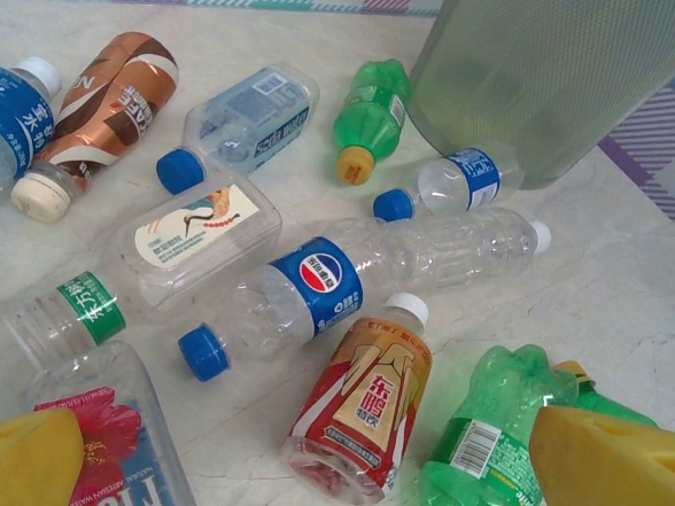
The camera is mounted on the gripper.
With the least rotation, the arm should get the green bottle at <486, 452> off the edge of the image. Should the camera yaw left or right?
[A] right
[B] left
B
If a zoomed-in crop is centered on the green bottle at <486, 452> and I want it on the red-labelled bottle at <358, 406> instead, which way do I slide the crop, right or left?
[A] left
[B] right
A
